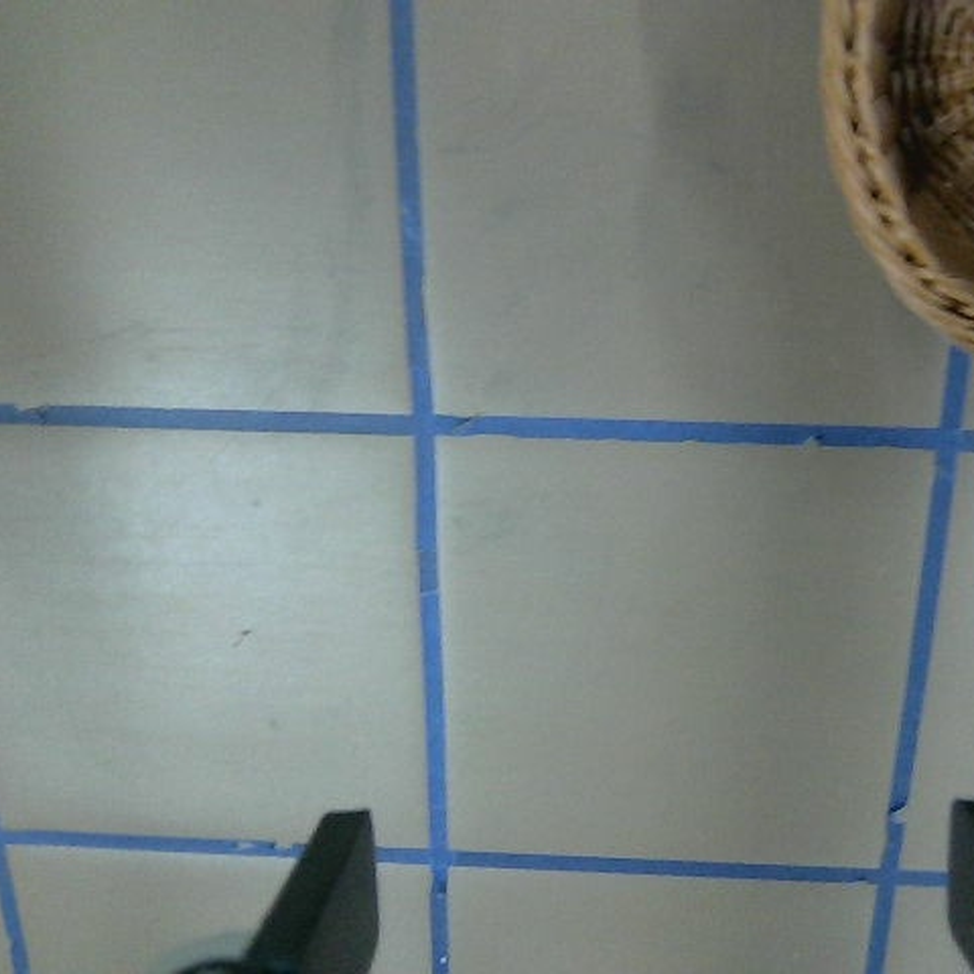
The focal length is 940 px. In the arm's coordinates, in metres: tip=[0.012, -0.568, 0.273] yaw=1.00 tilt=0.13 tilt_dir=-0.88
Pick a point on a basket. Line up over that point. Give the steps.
Basket: pixel (950, 287)
Going straight down, the gripper lands at: (637, 467)
Error right in the picture ≈ 0.109 m
Error up in the picture ≈ 0.081 m
Picture right, in the arm's axes = (cos(yaw), sin(yaw)) = (cos(1.00), sin(1.00)) = (0.540, 0.841)
Picture up, in the arm's axes = (-sin(yaw), cos(yaw)) = (-0.841, 0.540)
Move = error right × picture right + error up × picture up = 0.109 × (0.540, 0.841) + 0.081 × (-0.841, 0.540) = (-0.009, 0.135) m
Target = tip + move = (0.012, -0.568) + (-0.009, 0.135) = (0.003, -0.433) m
Length of the move = √((-0.009)² + 0.135²) = 0.135 m
Lined up before moving (within 0.02 m)? 0.135 ≥ 0.02, so no
